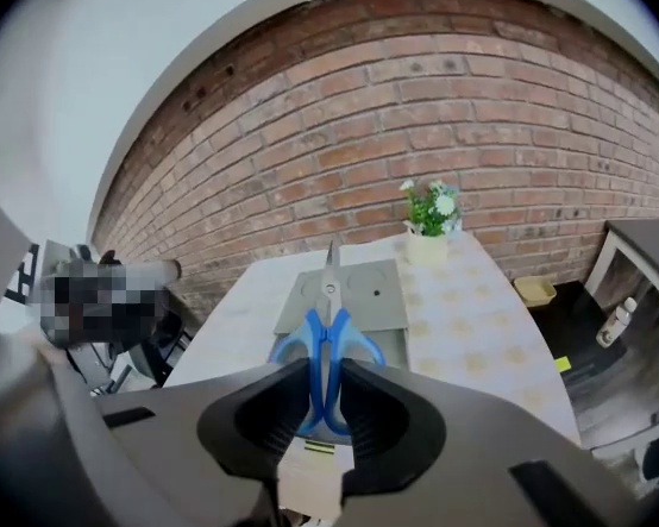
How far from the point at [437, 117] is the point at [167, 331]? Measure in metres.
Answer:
Approximately 1.690 meters
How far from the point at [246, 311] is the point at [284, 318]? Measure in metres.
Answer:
Approximately 0.195 meters
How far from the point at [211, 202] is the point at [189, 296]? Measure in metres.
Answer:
Approximately 0.779 meters
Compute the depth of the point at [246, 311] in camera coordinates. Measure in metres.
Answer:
Approximately 0.467 meters
